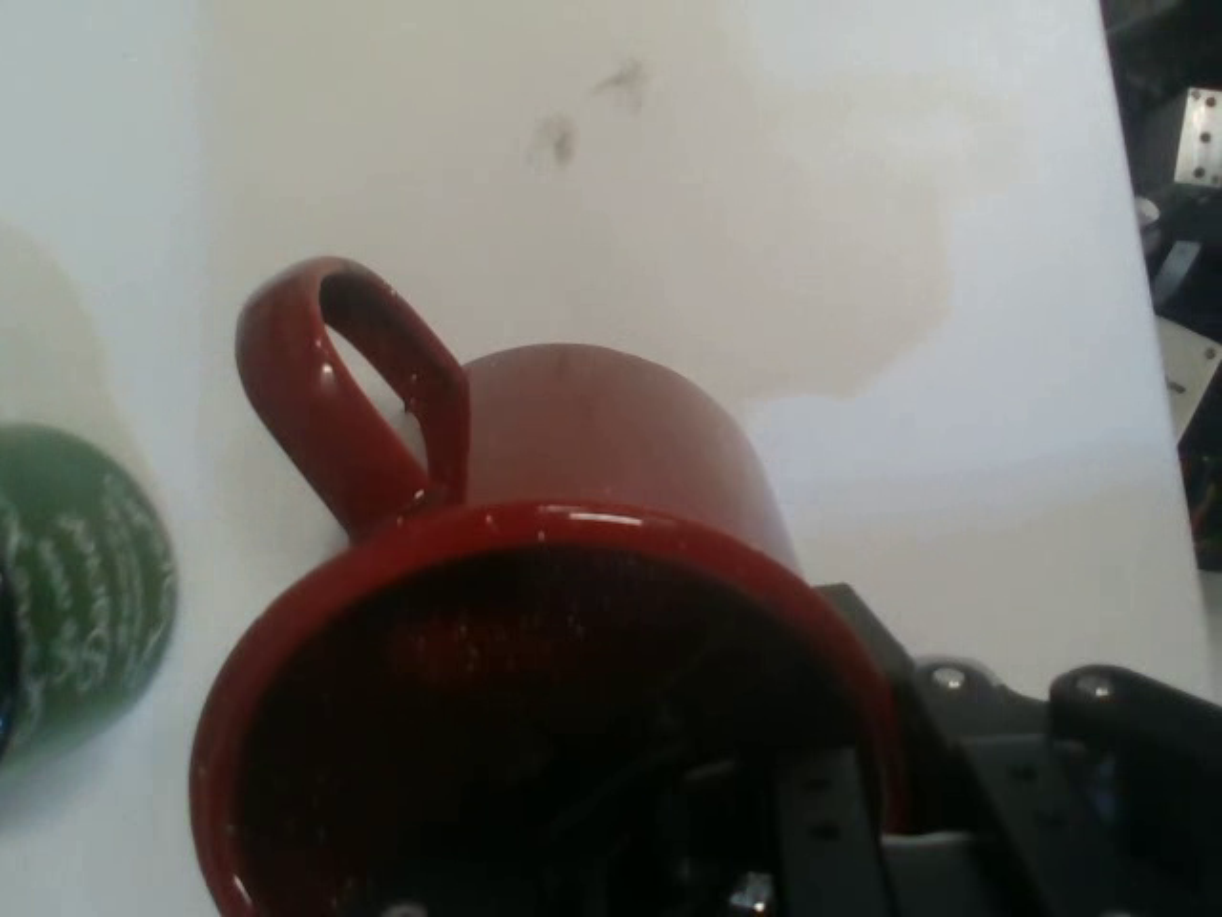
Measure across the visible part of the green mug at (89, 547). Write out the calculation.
True size ≈ 6.9 cm
Endpoints: (89, 444), (89, 734)
Size in the image = 734 - 444 = 290 px
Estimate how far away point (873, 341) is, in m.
0.272
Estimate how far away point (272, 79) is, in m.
0.281
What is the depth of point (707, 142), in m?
0.273
